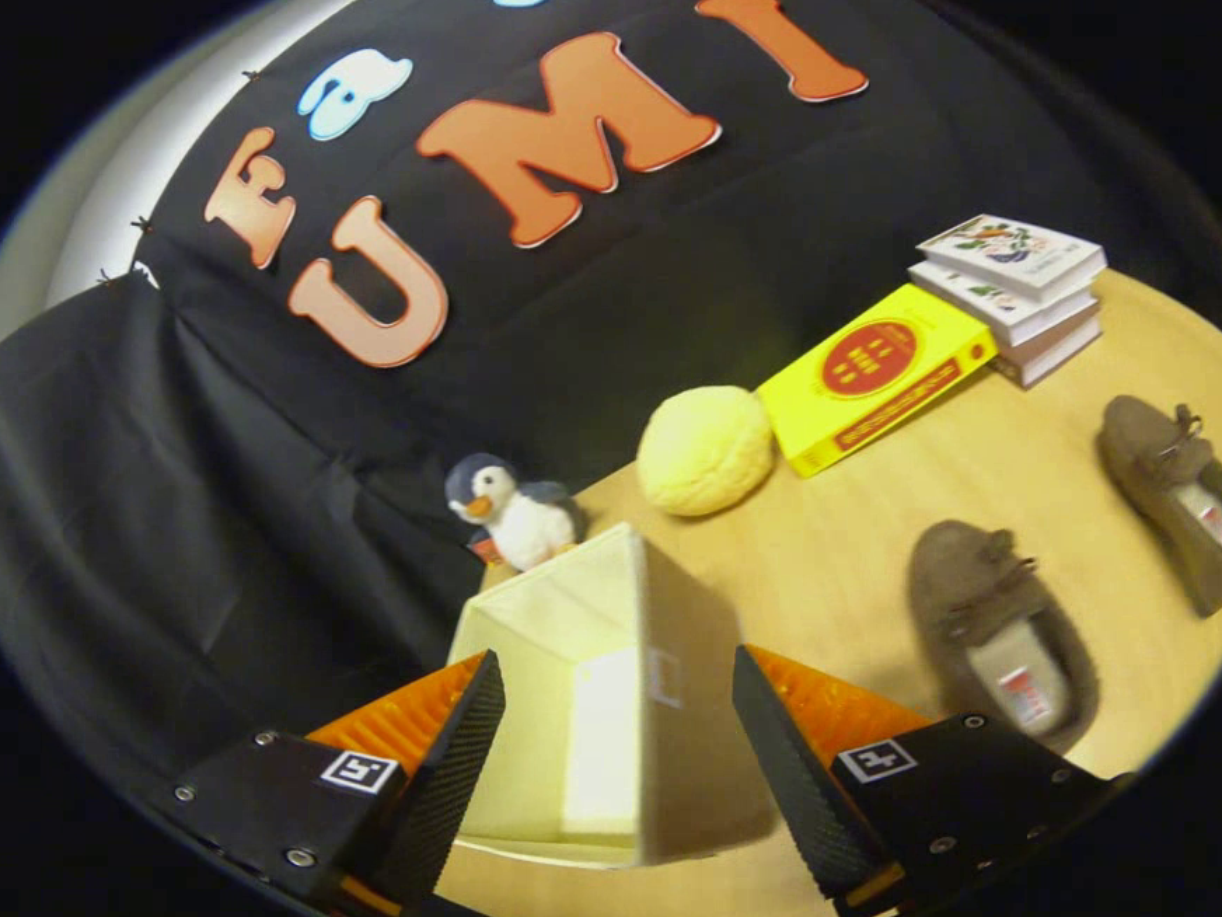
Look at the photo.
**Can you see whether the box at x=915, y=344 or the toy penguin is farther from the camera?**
the toy penguin

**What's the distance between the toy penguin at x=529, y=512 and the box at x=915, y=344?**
21 in

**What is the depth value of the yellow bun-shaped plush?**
18 in

